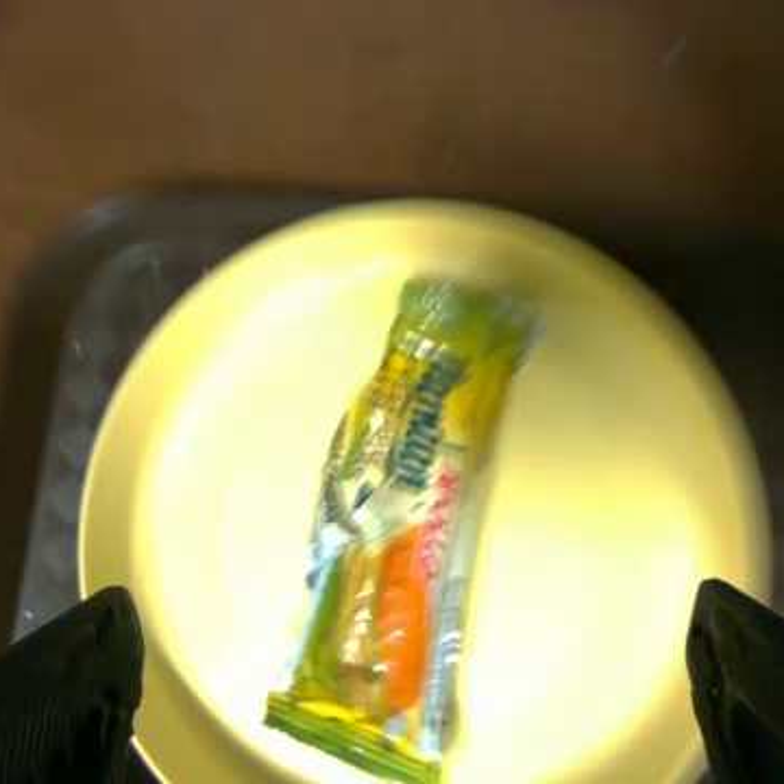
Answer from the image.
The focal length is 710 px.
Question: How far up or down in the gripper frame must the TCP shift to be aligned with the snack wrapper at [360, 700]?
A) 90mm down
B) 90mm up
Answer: A)

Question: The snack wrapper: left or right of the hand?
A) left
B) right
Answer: A)

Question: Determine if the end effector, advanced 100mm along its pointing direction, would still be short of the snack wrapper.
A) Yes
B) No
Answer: B)

